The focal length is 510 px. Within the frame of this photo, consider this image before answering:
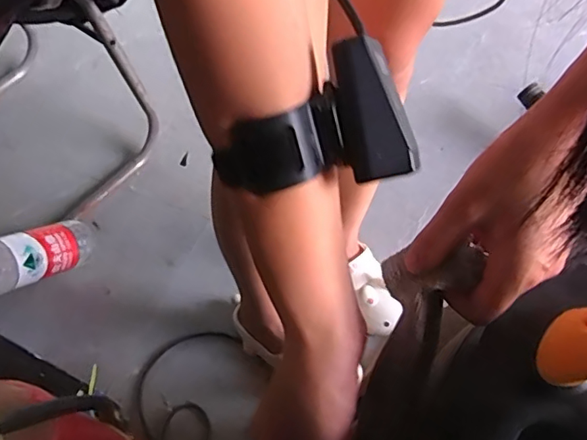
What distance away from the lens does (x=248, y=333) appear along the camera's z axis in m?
0.838

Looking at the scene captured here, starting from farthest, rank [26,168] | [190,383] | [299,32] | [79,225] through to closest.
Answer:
[26,168] > [79,225] > [190,383] > [299,32]

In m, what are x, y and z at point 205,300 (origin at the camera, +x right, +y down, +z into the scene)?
(-0.155, 0.144, 0.895)

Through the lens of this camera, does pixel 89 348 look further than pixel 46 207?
No

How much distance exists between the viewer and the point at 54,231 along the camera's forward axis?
0.857 m

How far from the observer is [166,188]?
40.86 inches

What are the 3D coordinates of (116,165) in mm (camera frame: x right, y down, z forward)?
(-361, -109, 1065)

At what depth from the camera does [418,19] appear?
0.557m

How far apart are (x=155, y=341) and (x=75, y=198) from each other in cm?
35.1

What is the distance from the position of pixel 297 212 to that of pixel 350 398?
112 millimetres

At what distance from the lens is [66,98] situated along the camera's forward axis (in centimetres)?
115.5

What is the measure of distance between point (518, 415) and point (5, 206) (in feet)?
3.403

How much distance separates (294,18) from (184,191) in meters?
0.814

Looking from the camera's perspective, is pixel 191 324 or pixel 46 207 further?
pixel 46 207

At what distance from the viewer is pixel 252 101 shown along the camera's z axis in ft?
0.797

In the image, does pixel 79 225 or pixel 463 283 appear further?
pixel 79 225

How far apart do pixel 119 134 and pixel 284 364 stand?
91.8cm

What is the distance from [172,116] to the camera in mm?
1154

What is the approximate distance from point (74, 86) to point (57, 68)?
0.063 m

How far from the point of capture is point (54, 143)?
43.25 inches

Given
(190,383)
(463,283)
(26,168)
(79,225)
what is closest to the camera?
(463,283)

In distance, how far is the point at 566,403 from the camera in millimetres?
249

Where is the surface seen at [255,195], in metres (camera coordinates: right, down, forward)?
(-0.019, -0.012, 0.258)
